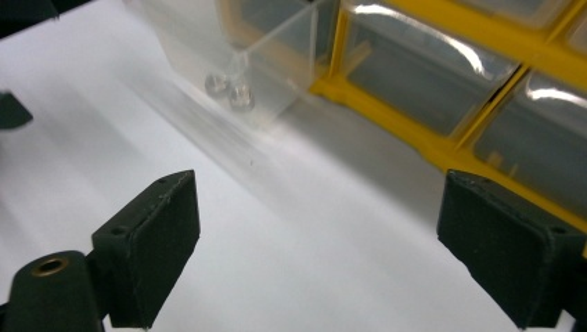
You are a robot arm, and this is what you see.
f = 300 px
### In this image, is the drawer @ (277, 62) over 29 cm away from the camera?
no

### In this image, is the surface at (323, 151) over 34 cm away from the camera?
no

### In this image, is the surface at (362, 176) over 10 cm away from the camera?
yes

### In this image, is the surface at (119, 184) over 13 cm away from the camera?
yes

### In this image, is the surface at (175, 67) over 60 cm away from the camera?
no

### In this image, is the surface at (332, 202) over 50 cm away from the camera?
no

